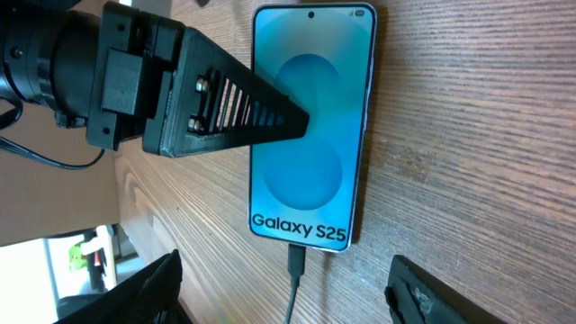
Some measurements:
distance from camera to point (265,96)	15.9 cm.
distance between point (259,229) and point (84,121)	12.5 cm.
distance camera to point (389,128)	15.9 cm.
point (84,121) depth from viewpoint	17.2 cm.
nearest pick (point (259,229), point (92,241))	Point (259,229).
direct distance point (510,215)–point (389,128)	6.7 cm.
